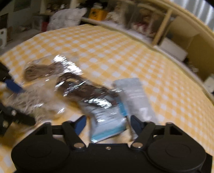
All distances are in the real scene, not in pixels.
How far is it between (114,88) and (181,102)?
239mm

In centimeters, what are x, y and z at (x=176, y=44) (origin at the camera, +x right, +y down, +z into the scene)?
(48.3, -34.8, 52.8)

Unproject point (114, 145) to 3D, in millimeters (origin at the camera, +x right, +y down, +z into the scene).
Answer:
(3, 34, 57)

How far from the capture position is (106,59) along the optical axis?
29.5cm

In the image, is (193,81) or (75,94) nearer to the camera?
(75,94)

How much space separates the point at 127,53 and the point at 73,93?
271 millimetres

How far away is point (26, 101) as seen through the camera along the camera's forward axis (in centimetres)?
11.8

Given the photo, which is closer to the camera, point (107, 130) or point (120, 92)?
point (107, 130)

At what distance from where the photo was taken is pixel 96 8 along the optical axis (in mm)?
518

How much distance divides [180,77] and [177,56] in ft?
0.622

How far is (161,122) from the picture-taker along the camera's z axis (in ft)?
0.683

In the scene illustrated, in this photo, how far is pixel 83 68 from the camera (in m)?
0.245

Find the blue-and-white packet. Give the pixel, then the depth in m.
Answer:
(107, 122), 0.155 m

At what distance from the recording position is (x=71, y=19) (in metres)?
0.483

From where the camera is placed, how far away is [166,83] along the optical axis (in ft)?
1.016

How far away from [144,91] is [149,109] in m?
0.053

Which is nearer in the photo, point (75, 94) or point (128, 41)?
point (75, 94)

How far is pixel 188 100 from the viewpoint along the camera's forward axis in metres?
0.289
